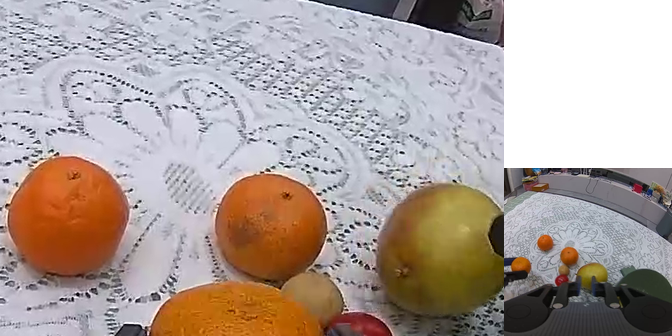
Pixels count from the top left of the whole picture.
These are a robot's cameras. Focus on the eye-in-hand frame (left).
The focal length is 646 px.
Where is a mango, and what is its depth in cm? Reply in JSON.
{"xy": [439, 249], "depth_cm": 24.8}
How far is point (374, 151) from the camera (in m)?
0.40
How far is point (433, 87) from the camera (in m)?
0.53
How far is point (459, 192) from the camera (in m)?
0.26
